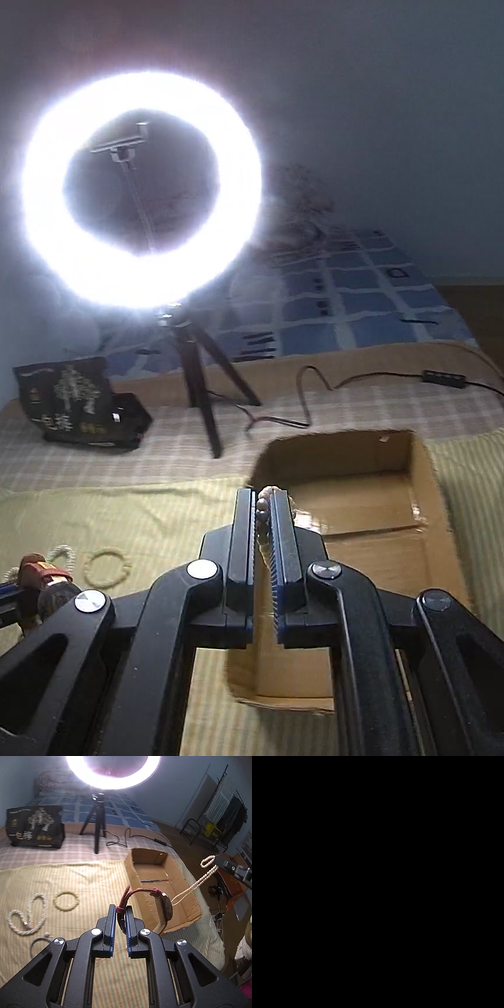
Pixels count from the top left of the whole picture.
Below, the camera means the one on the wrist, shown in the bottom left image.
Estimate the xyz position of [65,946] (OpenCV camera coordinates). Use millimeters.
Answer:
(-39, 43, 63)

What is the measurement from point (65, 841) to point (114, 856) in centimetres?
19.7

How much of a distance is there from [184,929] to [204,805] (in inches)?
98.79

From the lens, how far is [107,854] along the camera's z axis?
41.1 centimetres

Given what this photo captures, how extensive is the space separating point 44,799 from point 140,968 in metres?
1.18

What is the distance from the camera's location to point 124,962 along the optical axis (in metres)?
0.22

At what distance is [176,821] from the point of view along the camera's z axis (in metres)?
1.91

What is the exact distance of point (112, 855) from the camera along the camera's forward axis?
0.41 metres

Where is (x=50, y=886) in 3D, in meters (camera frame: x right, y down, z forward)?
(-0.197, 0.014, 0.267)

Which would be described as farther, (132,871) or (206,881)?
(206,881)

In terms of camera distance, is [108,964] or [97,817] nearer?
[108,964]

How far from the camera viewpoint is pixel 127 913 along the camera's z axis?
0.10 meters

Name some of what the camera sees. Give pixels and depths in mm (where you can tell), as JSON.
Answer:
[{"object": "white twisted rope necklace", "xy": [30, 913]}, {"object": "black tripod", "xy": [98, 830], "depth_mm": 365}, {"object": "black printed bag", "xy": [35, 828], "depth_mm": 274}, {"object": "wristwatch", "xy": [166, 909], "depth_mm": 117}, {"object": "pearl necklace", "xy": [196, 884]}, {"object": "clothes rack", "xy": [222, 820]}]

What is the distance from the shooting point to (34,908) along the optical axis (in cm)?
22.0

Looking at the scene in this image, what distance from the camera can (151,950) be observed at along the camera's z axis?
6.4 centimetres

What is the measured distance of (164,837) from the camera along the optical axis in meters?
0.67

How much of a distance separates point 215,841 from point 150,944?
2.70 meters

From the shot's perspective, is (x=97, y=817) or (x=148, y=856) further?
(x=148, y=856)
